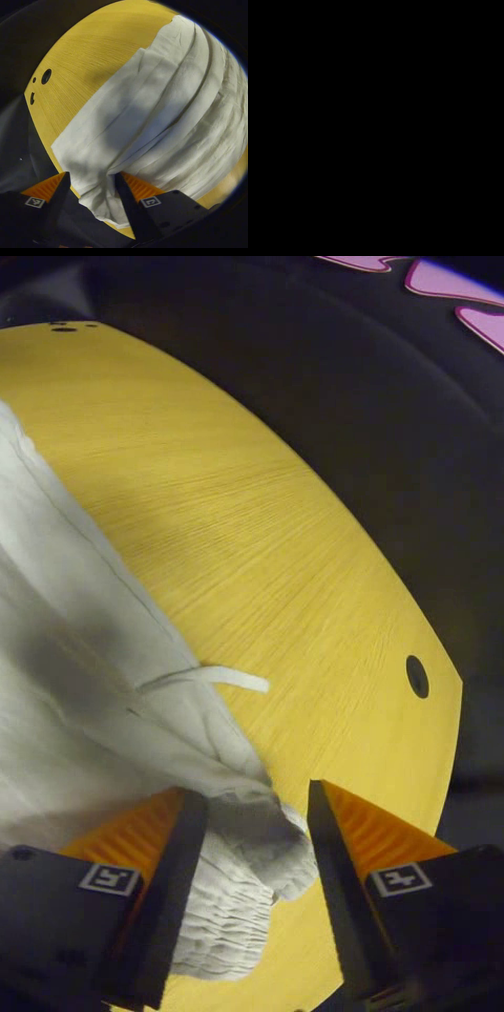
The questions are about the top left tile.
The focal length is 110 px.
Looking at this photo, is the bunched cuffs located at 96,196 or the yellow wooden table located at 86,51 farther from where the picture was taken?
the yellow wooden table
For point 168,168 and point 147,59, whose distance to the camera is larger?
point 147,59
Tell me how far into the scene point 142,151 sits, measured from the camera. Measure in inches.
about 5.0 in
what is distance of point 142,73 to the camera
Measure in inches.
about 5.6 in
Which is the far one, point 81,166 or point 37,59?
point 37,59
What is the depth value of point 67,102 (inches)?
about 8.1 in
How far from the bunched cuffs located at 96,196 is the yellow wooden table located at 86,51 (inches)?
about 13.1 in
